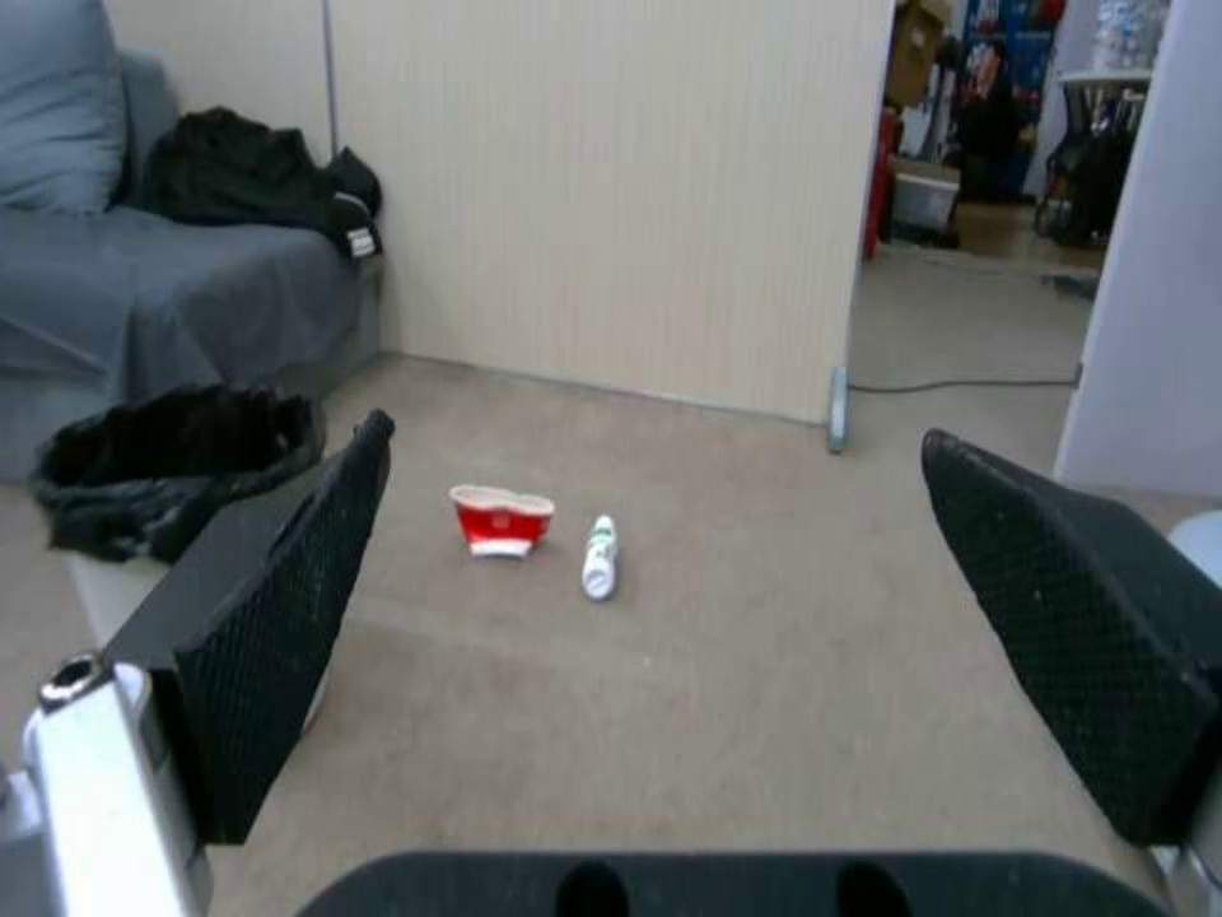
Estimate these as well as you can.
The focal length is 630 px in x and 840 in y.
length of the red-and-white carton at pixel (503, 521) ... 142 mm.
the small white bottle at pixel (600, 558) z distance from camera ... 913 mm.
